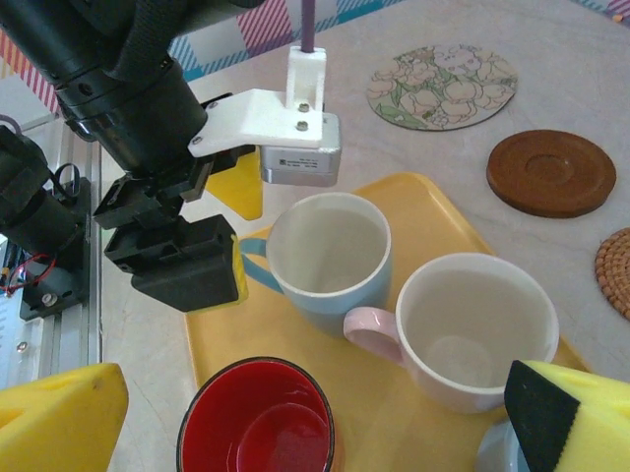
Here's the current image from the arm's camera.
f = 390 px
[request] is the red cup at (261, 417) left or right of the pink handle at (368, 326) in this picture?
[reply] left
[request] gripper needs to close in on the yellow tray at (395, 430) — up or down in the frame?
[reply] down
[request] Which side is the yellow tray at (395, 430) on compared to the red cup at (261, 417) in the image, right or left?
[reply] right
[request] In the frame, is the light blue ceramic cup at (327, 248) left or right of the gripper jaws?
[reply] right
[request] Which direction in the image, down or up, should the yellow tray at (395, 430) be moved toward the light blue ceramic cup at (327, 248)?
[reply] up
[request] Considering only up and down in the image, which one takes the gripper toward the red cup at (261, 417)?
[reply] down
